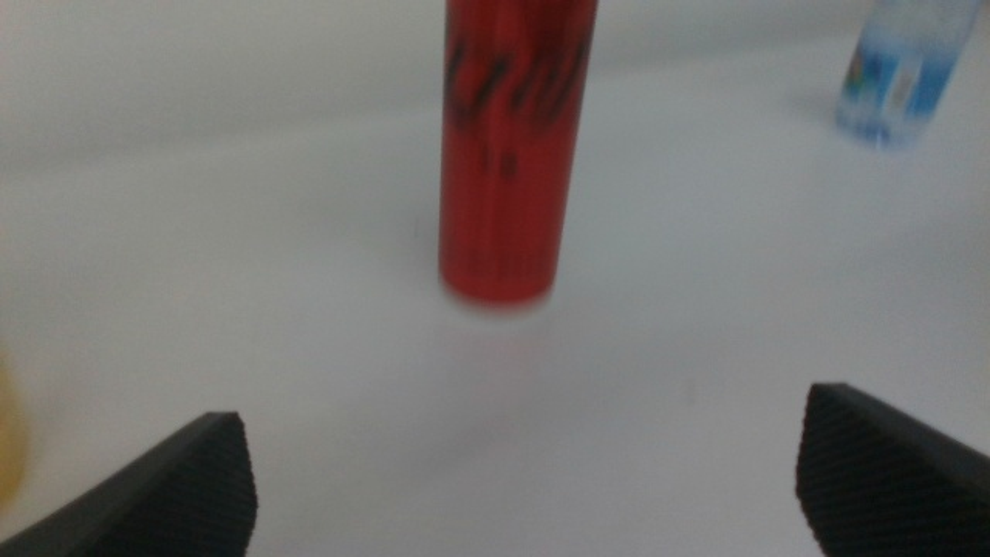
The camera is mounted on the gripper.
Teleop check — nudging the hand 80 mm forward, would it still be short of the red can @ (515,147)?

yes

